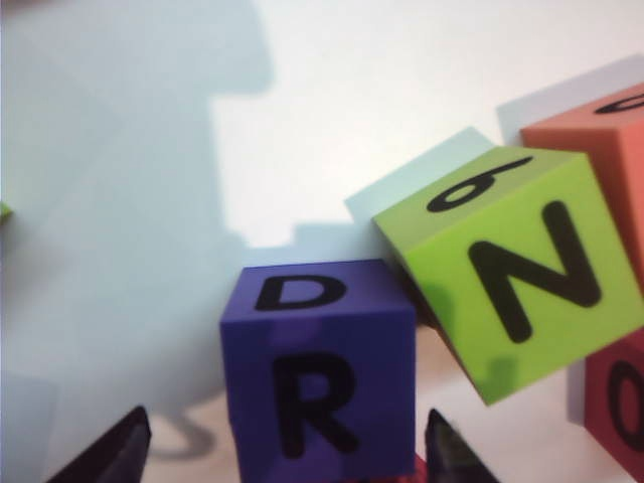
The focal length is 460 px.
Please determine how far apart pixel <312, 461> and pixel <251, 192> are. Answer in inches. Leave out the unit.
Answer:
3.4
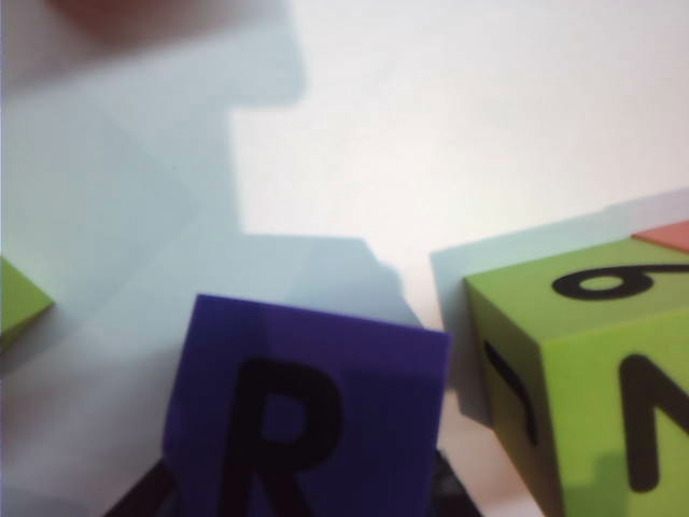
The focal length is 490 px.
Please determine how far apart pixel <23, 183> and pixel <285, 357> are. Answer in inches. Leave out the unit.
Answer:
3.5
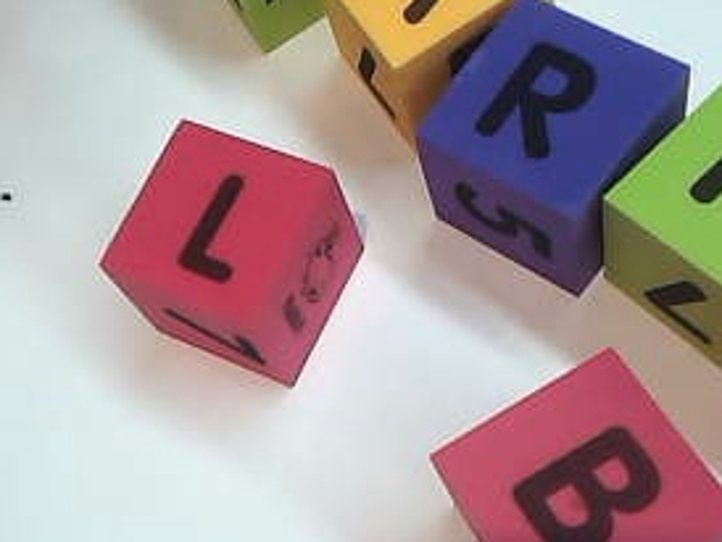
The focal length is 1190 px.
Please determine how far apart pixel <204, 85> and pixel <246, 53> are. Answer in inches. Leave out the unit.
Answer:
0.7
